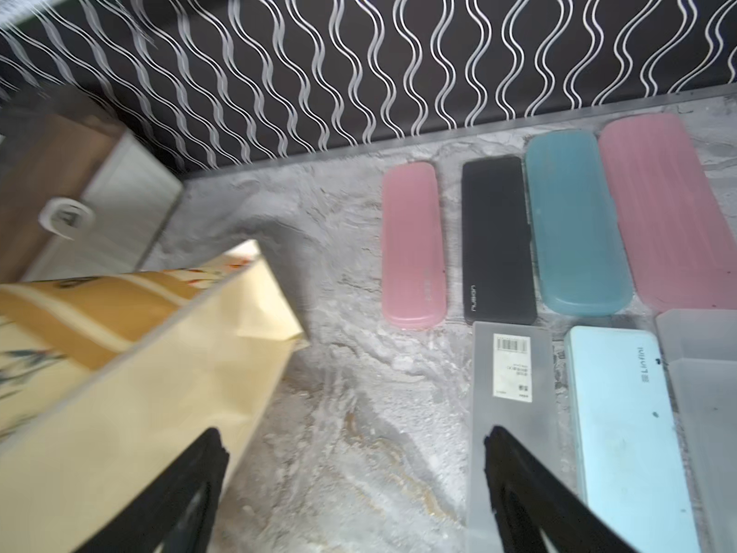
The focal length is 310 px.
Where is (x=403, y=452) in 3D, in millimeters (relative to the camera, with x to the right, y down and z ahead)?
(35, 167, 318)

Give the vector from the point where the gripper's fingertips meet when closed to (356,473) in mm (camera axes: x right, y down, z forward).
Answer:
(-10, 141, 226)

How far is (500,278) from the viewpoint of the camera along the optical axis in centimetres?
34.0

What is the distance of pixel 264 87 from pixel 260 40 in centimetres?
6.5

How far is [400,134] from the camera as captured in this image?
19.42 inches

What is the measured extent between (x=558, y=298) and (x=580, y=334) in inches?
1.56

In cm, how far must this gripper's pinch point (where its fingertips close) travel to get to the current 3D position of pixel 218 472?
4.3

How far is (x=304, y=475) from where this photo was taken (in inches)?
13.18

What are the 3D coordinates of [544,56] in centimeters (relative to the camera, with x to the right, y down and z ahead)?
(23.7, -27.7, 42.3)

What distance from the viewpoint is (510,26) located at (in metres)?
0.395

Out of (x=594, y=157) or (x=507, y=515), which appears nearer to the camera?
(x=507, y=515)

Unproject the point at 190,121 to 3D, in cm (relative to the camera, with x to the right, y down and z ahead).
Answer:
(-31.3, -25.4, 53.0)

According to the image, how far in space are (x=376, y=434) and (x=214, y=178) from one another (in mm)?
516

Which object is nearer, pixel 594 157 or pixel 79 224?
pixel 594 157

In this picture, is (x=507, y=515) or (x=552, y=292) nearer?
(x=507, y=515)

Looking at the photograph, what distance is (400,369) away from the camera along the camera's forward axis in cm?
34.9

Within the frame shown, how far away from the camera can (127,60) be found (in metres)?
0.444

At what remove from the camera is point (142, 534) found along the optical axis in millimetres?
60

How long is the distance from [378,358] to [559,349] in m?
0.185

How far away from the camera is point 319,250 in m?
0.443

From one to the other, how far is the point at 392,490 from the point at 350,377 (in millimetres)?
111

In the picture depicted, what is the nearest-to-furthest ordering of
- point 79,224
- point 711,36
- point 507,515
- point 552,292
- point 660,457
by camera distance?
point 507,515 < point 660,457 < point 552,292 < point 711,36 < point 79,224

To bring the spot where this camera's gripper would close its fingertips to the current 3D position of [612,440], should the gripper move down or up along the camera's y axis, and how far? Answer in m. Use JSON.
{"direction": "down", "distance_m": 0.074}

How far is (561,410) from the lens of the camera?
29.1 centimetres

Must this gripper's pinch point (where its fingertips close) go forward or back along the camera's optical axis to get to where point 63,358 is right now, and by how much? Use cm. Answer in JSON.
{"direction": "forward", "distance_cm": 8.6}

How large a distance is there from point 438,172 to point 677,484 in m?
0.368

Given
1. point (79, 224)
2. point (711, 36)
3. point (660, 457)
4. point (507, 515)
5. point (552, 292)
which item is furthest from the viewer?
point (79, 224)
